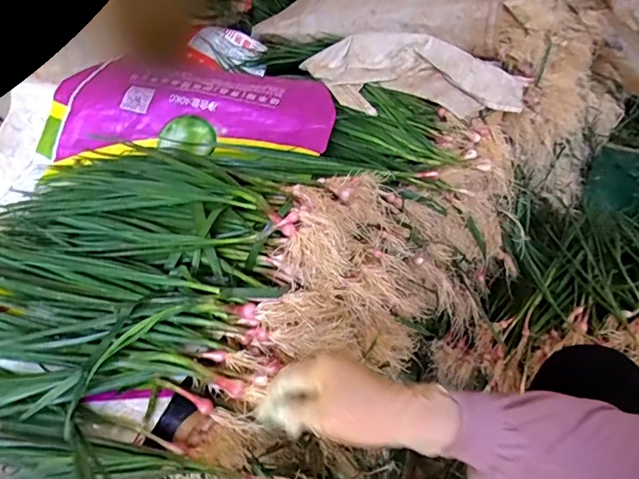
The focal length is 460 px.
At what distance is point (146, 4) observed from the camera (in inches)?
40.29

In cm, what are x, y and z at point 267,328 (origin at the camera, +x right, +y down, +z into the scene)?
(-5.9, 9.9, 51.6)

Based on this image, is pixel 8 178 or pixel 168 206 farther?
pixel 8 178

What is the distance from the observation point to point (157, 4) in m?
1.031

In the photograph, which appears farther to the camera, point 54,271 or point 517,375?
point 517,375

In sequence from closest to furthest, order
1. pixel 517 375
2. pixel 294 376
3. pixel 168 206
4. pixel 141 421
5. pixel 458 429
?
pixel 458 429
pixel 294 376
pixel 141 421
pixel 168 206
pixel 517 375

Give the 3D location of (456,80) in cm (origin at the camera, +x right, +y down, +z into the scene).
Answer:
(24.8, -28.9, 83.8)

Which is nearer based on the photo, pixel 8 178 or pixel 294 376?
pixel 294 376

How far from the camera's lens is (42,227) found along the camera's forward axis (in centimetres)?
63.7

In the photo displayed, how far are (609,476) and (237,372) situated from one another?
337mm

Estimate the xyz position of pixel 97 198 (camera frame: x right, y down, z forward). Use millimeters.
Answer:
(-319, -59, 663)

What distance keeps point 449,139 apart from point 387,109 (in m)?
0.121

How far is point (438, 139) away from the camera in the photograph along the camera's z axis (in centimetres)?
80.4

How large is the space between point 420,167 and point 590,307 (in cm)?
37.4

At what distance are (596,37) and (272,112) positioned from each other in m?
0.685

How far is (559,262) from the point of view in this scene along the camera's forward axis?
854 millimetres

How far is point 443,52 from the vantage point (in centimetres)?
84.2

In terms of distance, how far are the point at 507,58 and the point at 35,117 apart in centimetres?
88.9

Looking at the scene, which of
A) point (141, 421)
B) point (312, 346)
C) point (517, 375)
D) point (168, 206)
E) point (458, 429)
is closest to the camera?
point (458, 429)

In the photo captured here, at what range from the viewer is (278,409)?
1.306 feet

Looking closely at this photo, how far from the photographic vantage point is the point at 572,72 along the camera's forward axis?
870mm

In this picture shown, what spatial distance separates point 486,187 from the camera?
79.9cm
